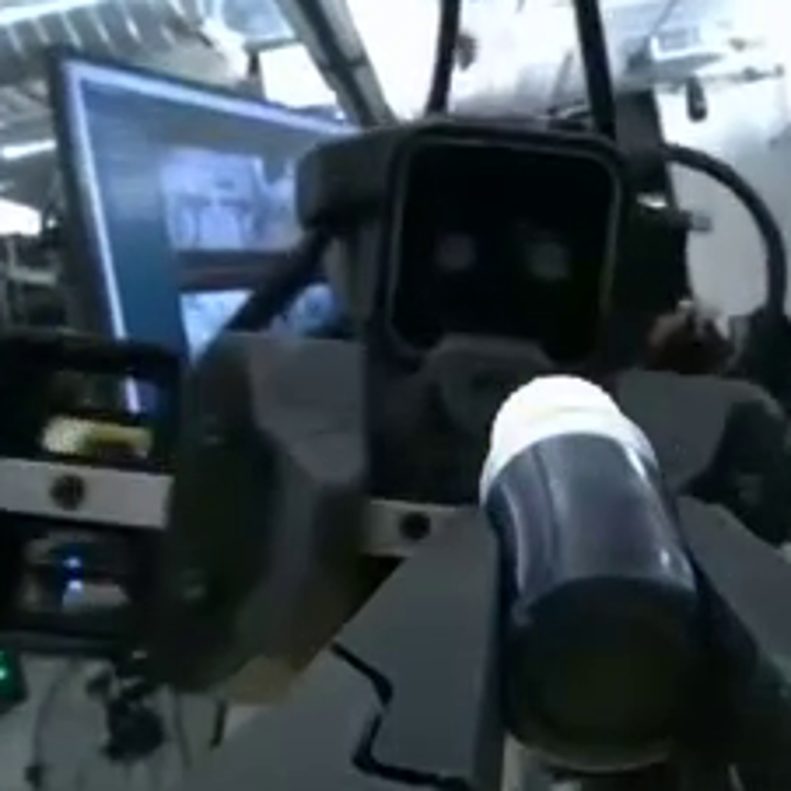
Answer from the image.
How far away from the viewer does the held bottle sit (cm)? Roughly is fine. The held bottle sits about 9 cm away.
